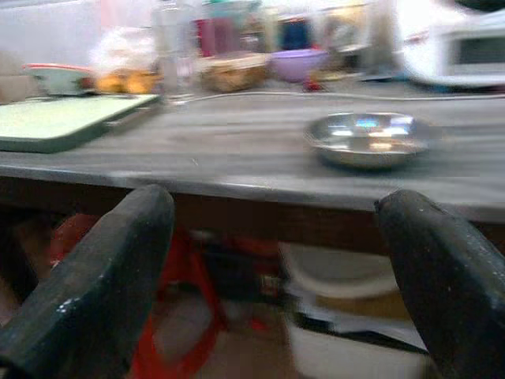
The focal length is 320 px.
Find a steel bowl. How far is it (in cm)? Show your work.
Position in the image: (370, 137)
Edges: (306, 141), (428, 141)
Apparent span = 428 − 306 = 122 px
Real span ≈ 12.0 cm
Depth = focal length × real span / apparent span = 320 × 12.0 / 122 = 31.5 cm
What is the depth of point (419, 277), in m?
0.078
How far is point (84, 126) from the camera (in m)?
0.457
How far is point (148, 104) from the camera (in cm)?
59.8
